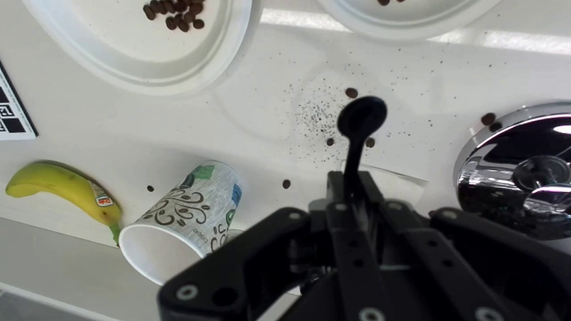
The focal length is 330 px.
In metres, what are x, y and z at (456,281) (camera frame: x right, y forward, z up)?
(0.041, 0.079, -0.029)

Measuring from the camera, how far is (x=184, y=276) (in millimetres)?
90

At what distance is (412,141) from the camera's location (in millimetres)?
285

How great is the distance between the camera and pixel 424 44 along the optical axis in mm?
239

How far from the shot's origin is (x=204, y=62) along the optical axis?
0.278 m

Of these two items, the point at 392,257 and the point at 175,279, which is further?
the point at 392,257

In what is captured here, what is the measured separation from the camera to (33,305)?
1.446 feet

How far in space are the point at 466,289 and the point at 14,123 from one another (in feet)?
1.609

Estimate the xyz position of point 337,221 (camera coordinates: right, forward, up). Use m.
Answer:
(0.017, 0.117, -0.021)

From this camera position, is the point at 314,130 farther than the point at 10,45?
No

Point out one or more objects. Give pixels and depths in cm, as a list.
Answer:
- glossy white countertop [262, 120]: 31.3 cm
- banana [57, 181]: 40.9 cm
- paper cup [192, 200]: 29.9 cm

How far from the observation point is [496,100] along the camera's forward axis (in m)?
0.248

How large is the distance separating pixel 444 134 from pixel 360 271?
0.740 feet

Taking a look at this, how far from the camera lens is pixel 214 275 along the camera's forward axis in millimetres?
90

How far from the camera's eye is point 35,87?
0.365 m

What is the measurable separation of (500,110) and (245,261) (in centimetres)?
24.4

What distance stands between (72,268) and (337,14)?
50.4 centimetres

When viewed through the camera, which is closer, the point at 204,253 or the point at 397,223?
the point at 397,223
